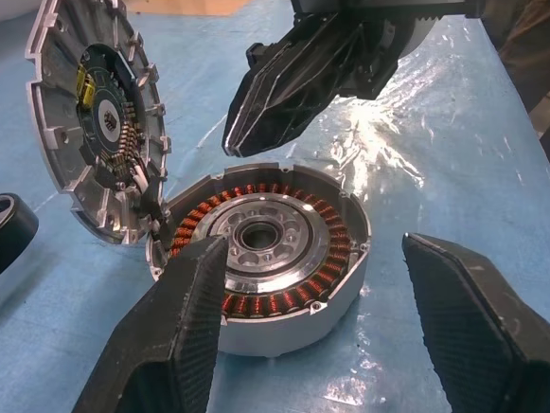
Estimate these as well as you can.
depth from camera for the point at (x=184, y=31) The camera is 521 mm from the point at (x=184, y=31).
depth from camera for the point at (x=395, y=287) The camera is 165 mm from the point at (x=395, y=287).
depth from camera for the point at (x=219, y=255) The camera is 100 mm from the point at (x=219, y=255).
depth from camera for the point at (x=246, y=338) The camera is 128 mm from the point at (x=246, y=338).
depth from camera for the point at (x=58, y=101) The camera is 103 mm from the point at (x=58, y=101).
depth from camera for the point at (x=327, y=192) The camera is 177 mm from the point at (x=327, y=192).
